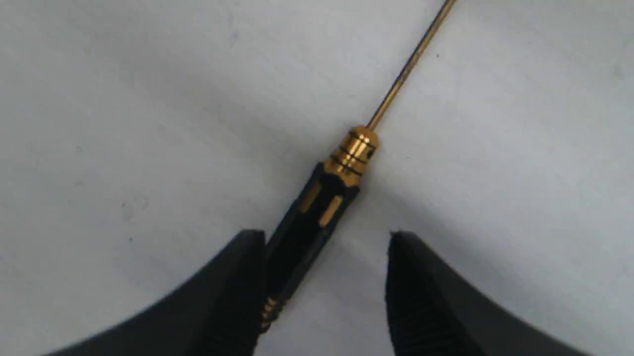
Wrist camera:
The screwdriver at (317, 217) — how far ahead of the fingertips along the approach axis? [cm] 4.0
